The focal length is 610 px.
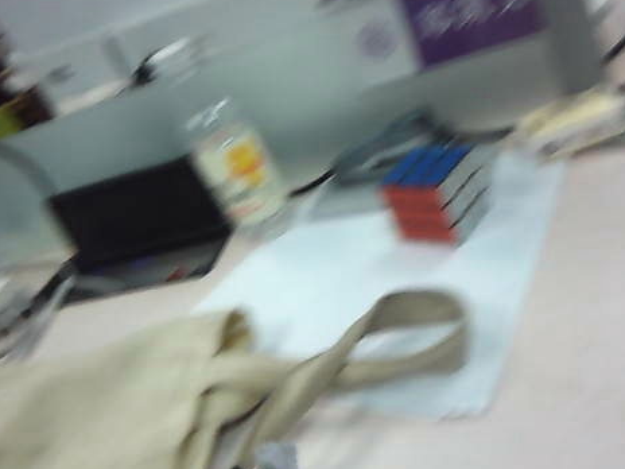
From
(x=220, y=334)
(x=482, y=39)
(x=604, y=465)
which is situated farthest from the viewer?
(x=482, y=39)

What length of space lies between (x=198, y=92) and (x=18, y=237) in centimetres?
38.4

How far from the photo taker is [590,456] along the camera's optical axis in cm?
29.7

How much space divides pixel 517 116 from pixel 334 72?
0.18 metres

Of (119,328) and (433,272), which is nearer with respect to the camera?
(433,272)

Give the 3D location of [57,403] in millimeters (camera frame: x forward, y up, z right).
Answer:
(475, -131, -198)

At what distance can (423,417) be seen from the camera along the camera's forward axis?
0.36m

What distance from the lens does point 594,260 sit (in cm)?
40.8

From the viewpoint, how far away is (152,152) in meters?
0.72

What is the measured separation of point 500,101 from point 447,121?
5.4 cm

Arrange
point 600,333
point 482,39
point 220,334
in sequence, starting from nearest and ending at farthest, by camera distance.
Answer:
1. point 600,333
2. point 220,334
3. point 482,39

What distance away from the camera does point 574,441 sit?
12.07 inches

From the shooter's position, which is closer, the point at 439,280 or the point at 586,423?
the point at 586,423

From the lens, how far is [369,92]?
618 mm

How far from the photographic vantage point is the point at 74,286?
716mm

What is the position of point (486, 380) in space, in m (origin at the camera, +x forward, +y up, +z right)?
(0.359, -0.085, 0.102)

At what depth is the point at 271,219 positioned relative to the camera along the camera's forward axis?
612mm

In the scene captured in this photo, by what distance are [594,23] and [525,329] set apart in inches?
11.35

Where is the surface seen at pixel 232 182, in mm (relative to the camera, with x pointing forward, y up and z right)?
(589, 50, -77)

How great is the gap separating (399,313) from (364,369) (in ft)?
0.19

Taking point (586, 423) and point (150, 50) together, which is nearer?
point (586, 423)

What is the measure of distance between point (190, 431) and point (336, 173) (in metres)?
0.32

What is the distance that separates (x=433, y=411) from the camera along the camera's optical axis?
357 mm
